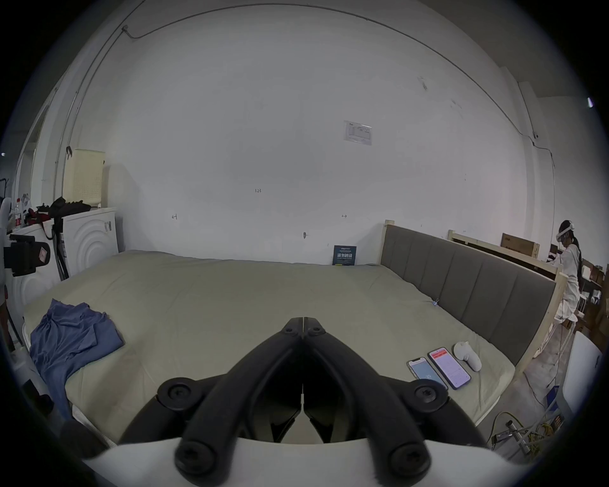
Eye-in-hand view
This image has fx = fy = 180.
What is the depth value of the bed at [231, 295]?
Approximately 0.685 m.

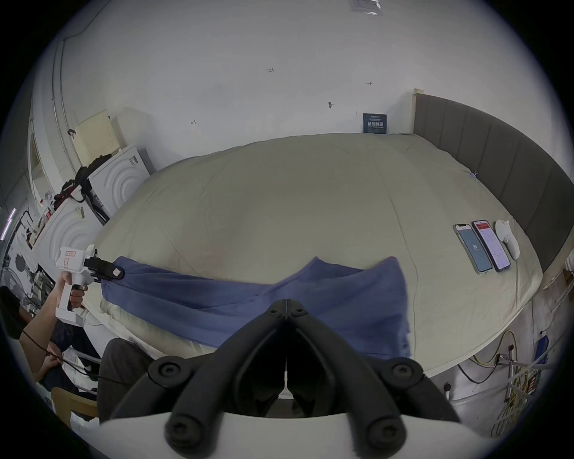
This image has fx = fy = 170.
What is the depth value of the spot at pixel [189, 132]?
Approximately 1.035 m.

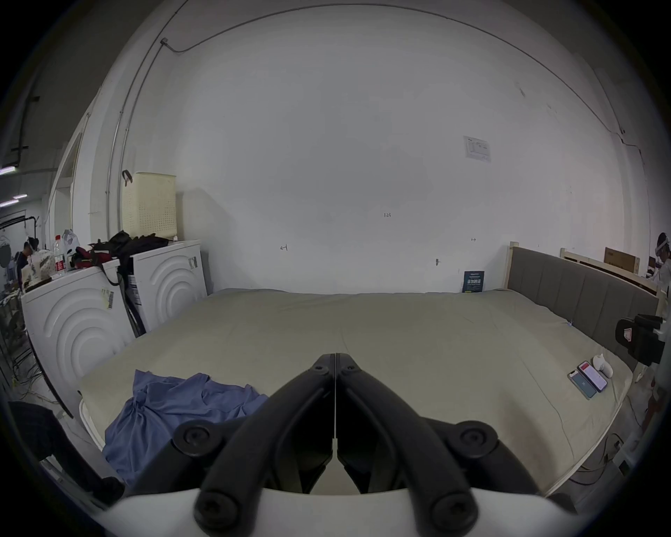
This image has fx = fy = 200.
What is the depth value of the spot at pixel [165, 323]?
Approximately 0.692 m.

